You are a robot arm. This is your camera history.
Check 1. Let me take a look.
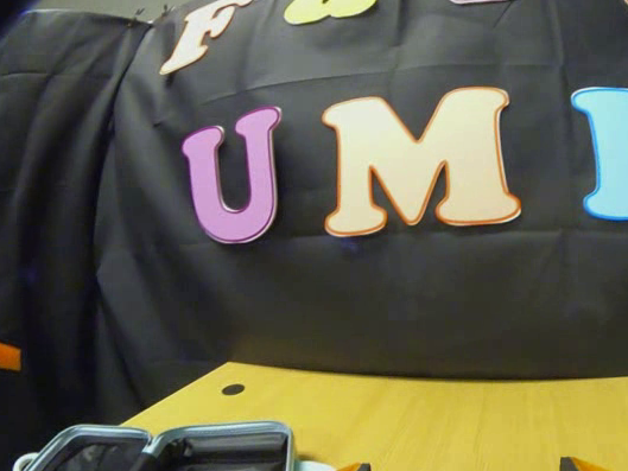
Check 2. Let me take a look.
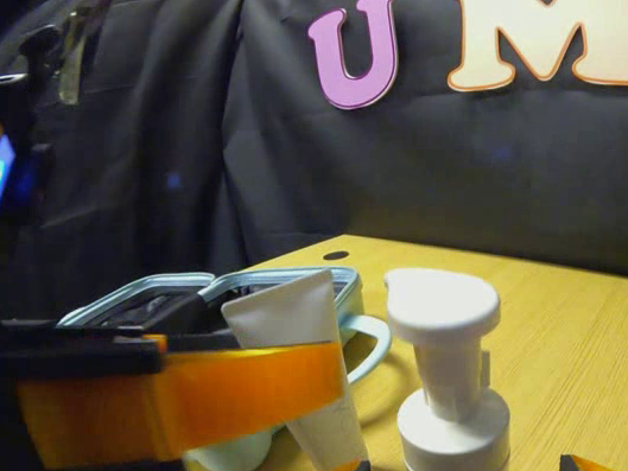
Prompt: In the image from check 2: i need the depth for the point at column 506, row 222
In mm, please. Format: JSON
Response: {"result_mm": 599}

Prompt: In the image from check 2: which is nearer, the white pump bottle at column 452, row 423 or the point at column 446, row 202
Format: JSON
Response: {"result": "white pump bottle at column 452, row 423"}

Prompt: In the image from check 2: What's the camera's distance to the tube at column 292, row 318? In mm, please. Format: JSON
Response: {"result_mm": 185}

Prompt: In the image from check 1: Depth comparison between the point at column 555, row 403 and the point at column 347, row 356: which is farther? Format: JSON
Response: {"result": "point at column 347, row 356"}

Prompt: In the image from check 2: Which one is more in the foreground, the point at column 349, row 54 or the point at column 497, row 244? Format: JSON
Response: {"result": "point at column 497, row 244"}

